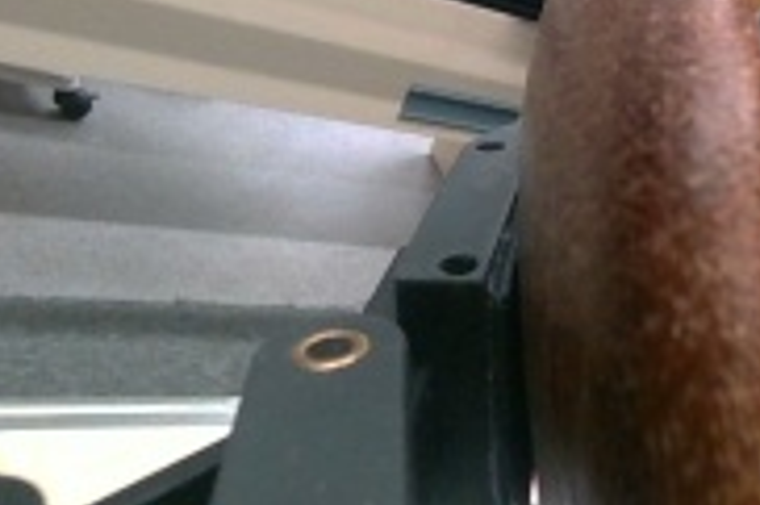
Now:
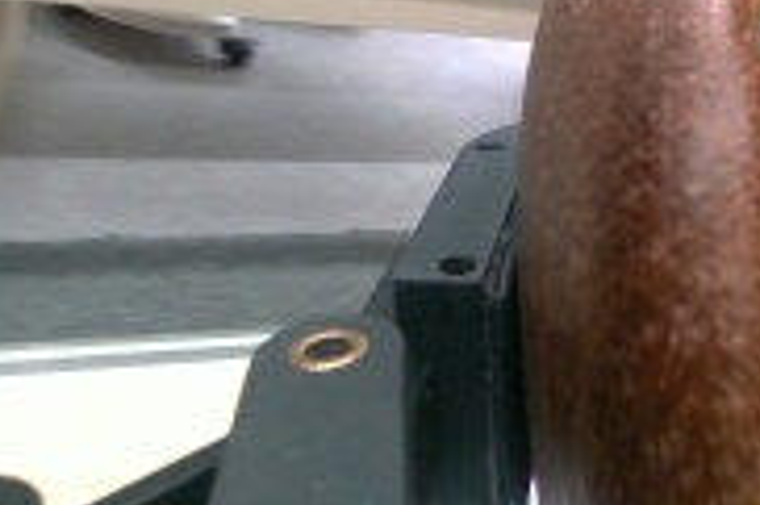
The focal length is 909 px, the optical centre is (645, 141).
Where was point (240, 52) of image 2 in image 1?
[76, 105]
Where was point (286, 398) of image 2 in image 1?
on the gripper
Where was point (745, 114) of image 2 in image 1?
moved
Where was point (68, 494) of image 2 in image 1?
out of view
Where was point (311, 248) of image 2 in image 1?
[129, 316]
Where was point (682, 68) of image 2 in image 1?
moved
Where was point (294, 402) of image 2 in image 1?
on the gripper
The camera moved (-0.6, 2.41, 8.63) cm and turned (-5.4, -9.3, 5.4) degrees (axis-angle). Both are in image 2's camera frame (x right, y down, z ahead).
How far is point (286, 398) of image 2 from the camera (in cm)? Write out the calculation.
Same point in image 1: it moves with the camera, so can't triangulate
Depth by eye ~ 6.6 cm
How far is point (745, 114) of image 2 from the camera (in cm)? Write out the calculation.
Same point in image 1: it moved, so can't triangulate
Depth by eye ~ 6.9 cm
